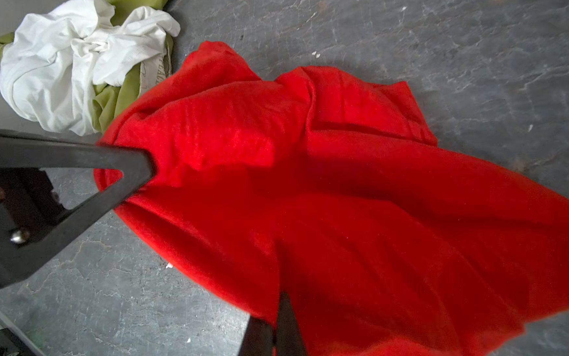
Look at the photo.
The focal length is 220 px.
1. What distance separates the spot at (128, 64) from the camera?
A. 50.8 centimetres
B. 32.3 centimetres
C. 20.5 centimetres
B
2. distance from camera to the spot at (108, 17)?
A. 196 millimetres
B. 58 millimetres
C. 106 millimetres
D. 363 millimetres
D
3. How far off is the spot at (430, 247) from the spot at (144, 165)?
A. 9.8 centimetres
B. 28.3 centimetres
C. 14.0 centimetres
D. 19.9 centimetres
D
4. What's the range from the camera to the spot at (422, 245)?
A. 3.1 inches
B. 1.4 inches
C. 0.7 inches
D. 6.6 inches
D
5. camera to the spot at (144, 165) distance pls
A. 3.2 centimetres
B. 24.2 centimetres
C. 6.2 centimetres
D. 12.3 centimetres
D
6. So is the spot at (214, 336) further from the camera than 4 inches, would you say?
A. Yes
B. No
A
